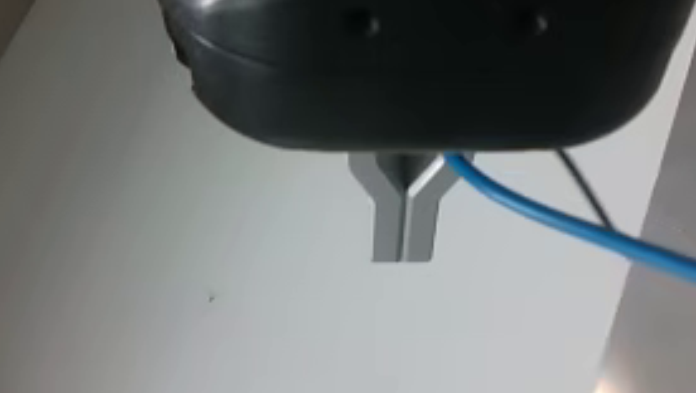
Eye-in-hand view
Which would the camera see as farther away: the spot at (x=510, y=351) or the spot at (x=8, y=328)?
The spot at (x=8, y=328)

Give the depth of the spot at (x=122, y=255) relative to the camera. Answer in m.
1.55 metres

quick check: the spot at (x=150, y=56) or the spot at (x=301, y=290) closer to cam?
The spot at (x=301, y=290)

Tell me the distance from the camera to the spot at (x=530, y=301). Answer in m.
1.06 metres

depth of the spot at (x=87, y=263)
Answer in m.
1.59 metres

